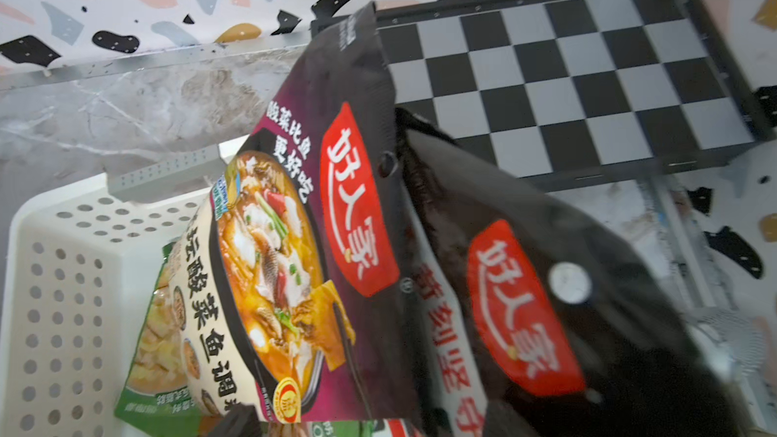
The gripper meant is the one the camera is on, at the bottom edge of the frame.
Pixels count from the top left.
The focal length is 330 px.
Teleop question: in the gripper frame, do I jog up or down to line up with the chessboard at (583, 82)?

up

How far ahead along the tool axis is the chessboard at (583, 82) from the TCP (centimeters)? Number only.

24.2

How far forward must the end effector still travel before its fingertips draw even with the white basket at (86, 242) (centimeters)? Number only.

16.6

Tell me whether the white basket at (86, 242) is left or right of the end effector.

left

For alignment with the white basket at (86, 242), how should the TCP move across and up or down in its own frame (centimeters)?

left by 23.0, down by 3.6

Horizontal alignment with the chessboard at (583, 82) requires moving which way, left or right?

right

